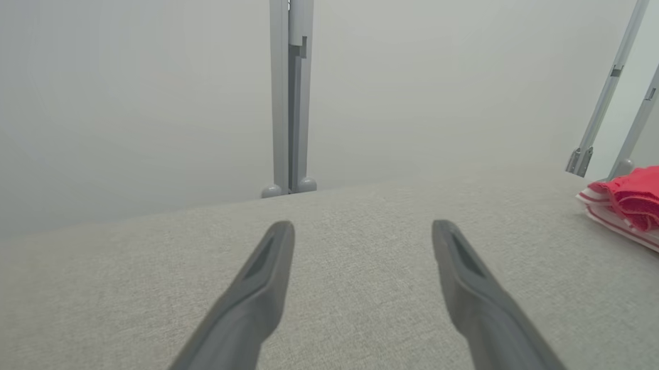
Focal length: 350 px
[request] Calculate the distance from point (x=339, y=65) to point (x=271, y=156). In inches, please.
[reply] 8.3 inches.
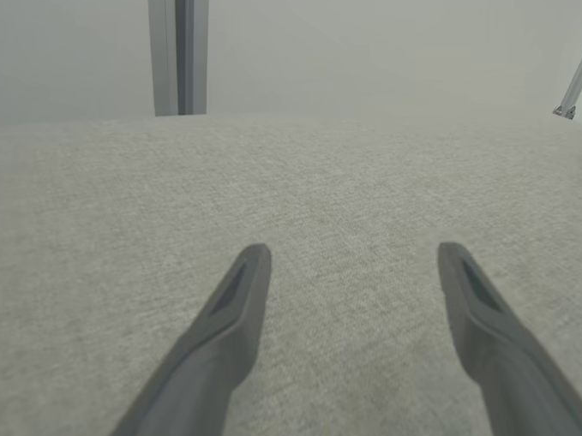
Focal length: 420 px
[request] Calculate the distance from the grey upright post @ (x=176, y=5) to point (x=514, y=147). In inches, please.
[reply] 17.0 inches.
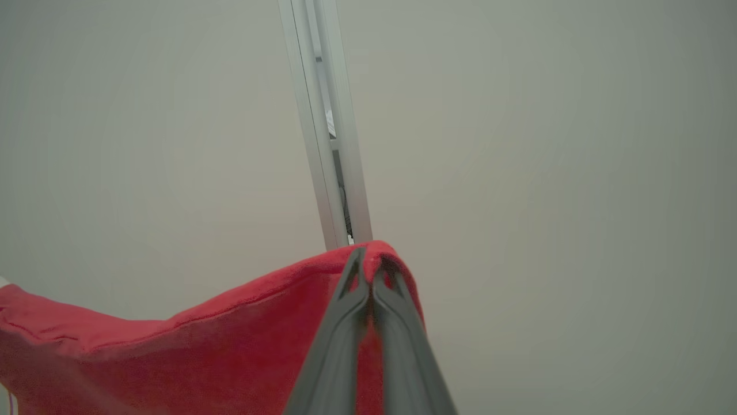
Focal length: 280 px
[request] Calculate the distance from point (x=260, y=141) to the aluminium post @ (x=325, y=145). In inches, please.
[reply] 4.1 inches.
